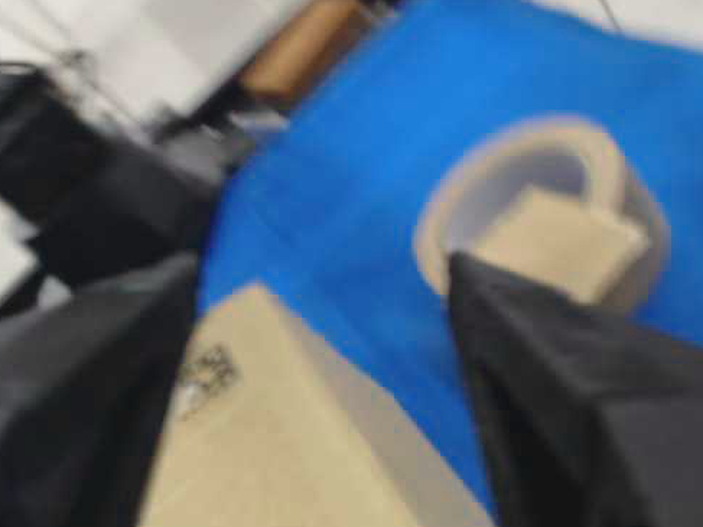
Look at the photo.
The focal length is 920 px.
pixel (158,137) distance from viewpoint ... 29 inches
measured distance pixel (228,87) to pixel (186,472) ... 20 inches
which farther pixel (168,491) vs pixel (413,68) ... pixel (413,68)
camera depth of pixel (277,342) ... 14 inches
dist pixel (277,342) to pixel (413,68) ... 13 inches
straight-line distance pixel (158,137) to pixel (168,491) ... 18 inches
pixel (186,472) camera distance ... 13 inches
